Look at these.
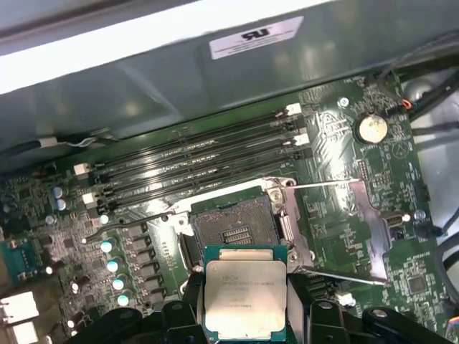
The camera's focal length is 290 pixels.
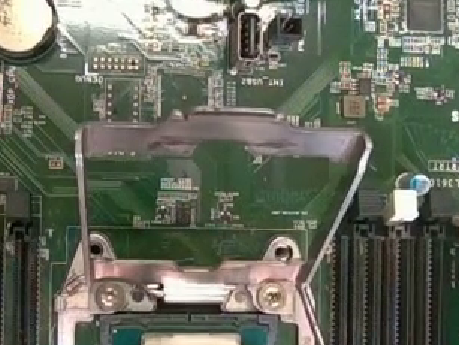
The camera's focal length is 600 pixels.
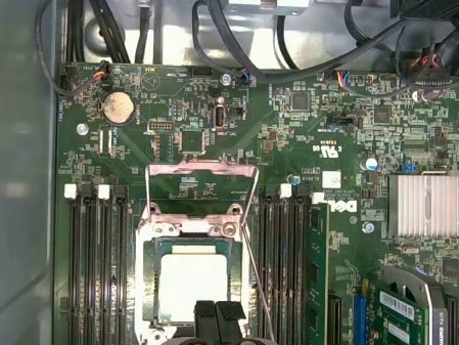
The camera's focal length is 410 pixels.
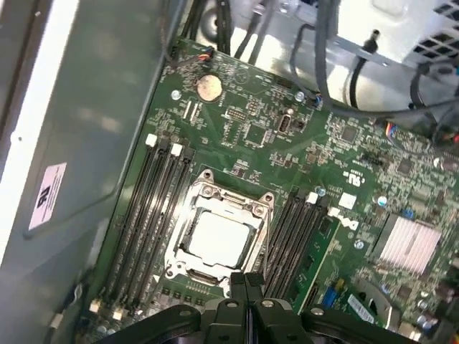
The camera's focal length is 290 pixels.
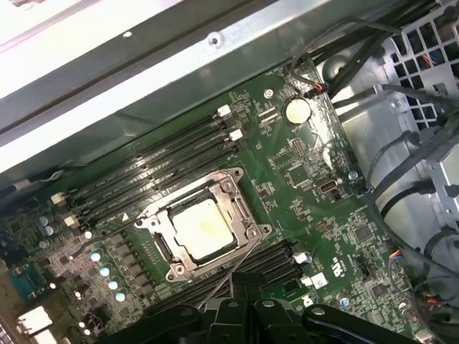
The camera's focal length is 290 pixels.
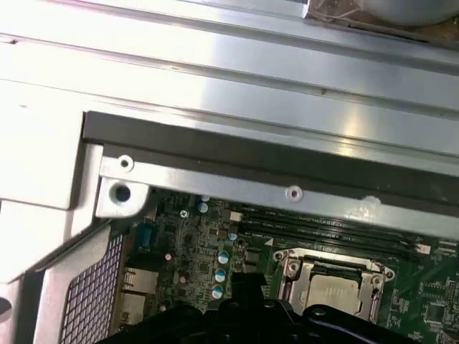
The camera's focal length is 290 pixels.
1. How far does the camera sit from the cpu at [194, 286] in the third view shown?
About 26.5 cm.
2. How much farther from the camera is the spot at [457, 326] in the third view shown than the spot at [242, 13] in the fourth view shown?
6.1 cm.
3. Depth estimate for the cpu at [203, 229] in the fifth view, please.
About 24.0 cm.
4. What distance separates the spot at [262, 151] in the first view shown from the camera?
About 20.3 cm.
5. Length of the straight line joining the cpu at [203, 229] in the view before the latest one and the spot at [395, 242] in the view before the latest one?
About 16.9 cm.
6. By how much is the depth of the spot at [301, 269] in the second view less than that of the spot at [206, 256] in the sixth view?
5.7 cm.
